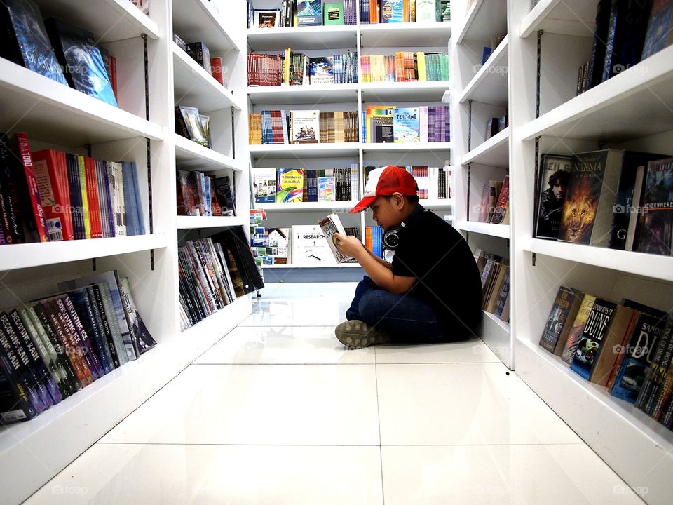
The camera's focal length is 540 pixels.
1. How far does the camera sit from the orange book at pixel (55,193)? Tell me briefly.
Somewhere near 45.3 in.
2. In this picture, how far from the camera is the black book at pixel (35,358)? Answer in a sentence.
The camera is 41.8 in from the black book at pixel (35,358).
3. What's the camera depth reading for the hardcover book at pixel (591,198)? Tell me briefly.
Roughly 48.7 in.
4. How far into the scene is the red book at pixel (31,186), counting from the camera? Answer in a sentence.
I'd estimate 42.1 in.
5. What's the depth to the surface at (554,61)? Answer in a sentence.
The surface at (554,61) sits about 56.3 in away.
